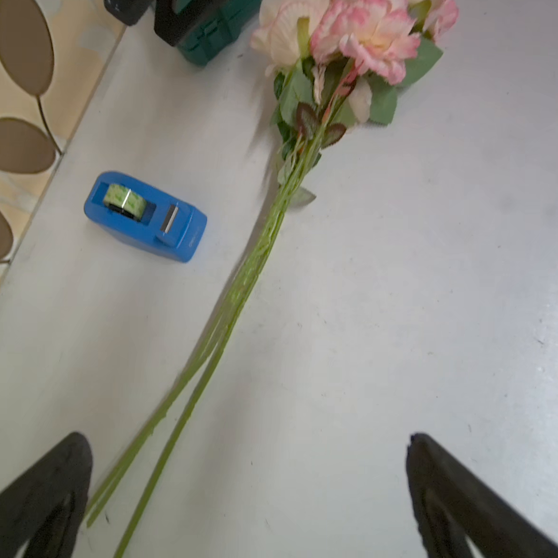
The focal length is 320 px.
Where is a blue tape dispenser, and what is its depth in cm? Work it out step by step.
Location: (150, 221)
Edge pixels: (90, 192), (198, 243)
Size in the image = √((198 - 90)² + (243 - 192)²) = 119 px
Actual size ≈ 12.1 cm
Depth = focal length × actual size / size in the image = 320 × 12.1 / 119 = 32.5 cm
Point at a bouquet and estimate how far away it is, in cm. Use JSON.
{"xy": [347, 40], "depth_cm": 22.7}
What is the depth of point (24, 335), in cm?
37.3
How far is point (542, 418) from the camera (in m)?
0.203
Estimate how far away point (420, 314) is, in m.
0.241
